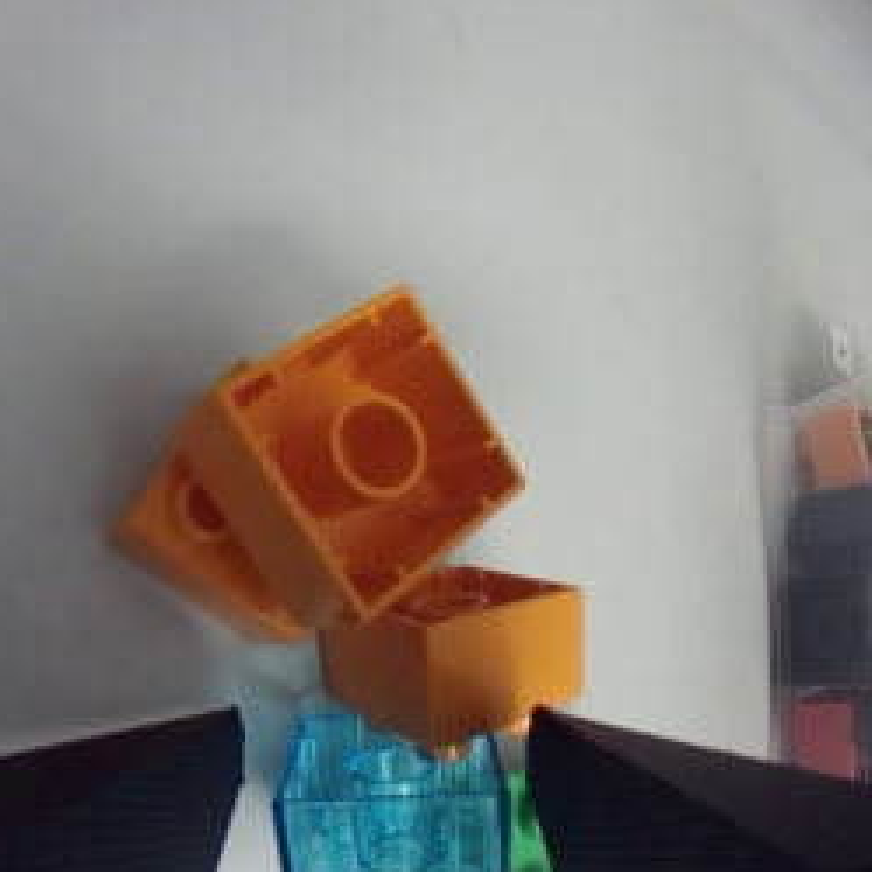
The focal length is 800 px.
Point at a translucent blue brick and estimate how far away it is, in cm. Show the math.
Location: (379, 849)
Endpoints: (274, 812), (509, 812)
Span in the image = 509 - 274 = 235 px
True span ≈ 3.6 cm
Distance = focal length · true span / span in the image = 800 · 3.6 / 235 = 12.3 cm
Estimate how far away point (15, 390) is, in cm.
11.5
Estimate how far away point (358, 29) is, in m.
0.163
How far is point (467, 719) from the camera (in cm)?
11.5
